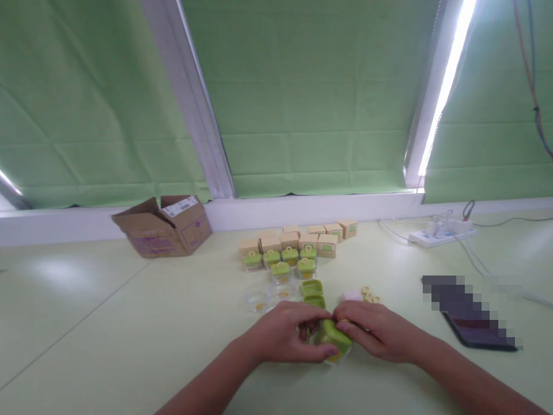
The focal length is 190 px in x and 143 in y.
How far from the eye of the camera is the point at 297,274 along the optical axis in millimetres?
439

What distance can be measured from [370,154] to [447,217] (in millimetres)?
414

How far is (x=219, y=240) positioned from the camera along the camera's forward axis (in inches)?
25.08

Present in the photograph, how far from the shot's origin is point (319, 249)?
1.644ft

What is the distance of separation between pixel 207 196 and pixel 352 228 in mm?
612

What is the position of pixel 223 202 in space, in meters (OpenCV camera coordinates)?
(-0.201, -0.028, 0.776)

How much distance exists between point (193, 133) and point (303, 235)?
0.570m

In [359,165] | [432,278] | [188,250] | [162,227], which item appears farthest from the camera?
[359,165]

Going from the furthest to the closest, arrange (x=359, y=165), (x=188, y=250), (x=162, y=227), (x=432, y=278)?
(x=359, y=165) → (x=188, y=250) → (x=162, y=227) → (x=432, y=278)

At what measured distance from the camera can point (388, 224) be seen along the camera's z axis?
25.09 inches

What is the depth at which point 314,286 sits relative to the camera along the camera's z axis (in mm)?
389

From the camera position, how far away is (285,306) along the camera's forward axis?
0.267m

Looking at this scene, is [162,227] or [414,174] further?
[414,174]

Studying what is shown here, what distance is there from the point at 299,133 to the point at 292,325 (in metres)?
0.730

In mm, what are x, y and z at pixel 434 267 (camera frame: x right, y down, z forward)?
(406, 204, 421)

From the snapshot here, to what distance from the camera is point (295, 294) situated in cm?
39.5

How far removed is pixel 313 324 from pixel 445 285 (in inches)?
11.09

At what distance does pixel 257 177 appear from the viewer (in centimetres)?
78.3

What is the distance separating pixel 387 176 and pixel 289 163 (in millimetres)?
418

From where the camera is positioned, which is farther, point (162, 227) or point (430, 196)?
point (430, 196)

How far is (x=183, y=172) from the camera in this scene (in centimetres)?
82.2

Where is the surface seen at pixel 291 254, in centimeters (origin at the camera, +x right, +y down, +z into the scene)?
(4.1, 16.6, 49.3)
